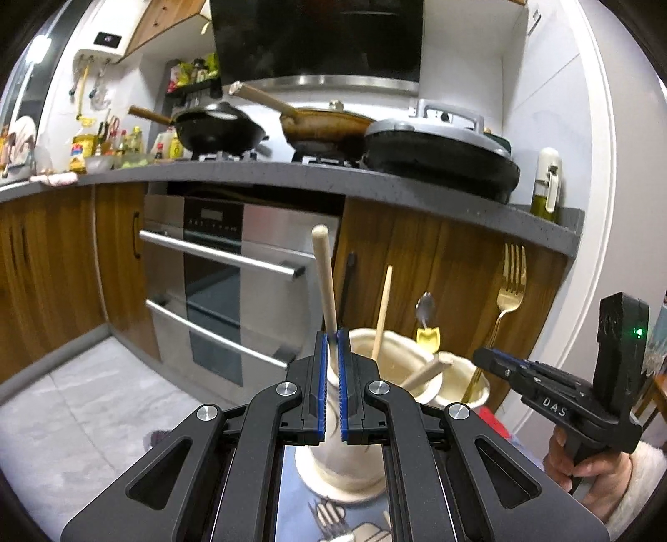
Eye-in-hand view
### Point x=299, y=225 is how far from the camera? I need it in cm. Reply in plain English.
The z-distance from the camera to point x=299, y=225 is 46.2 centimetres.

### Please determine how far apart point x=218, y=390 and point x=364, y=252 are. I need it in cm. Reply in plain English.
The distance separating point x=218, y=390 and point x=364, y=252 is roughly 63.1 centimetres.

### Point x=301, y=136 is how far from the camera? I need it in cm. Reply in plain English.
The distance from the camera to point x=301, y=136 is 61.0 centimetres.

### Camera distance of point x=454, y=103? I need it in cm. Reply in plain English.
In camera coordinates, point x=454, y=103 has a depth of 74.9 centimetres.

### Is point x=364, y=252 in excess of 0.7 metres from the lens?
No

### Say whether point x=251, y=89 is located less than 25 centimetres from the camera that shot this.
No

